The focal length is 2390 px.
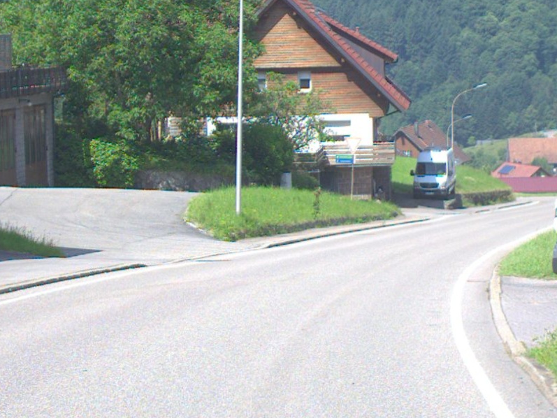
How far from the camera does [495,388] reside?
1941cm

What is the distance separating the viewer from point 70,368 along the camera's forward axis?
21.0m

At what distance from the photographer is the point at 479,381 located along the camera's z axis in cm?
2010

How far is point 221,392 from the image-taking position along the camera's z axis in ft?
61.1

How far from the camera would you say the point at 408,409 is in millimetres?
17354

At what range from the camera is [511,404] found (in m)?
18.0

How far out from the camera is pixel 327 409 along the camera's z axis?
17344mm

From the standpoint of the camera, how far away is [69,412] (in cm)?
1686
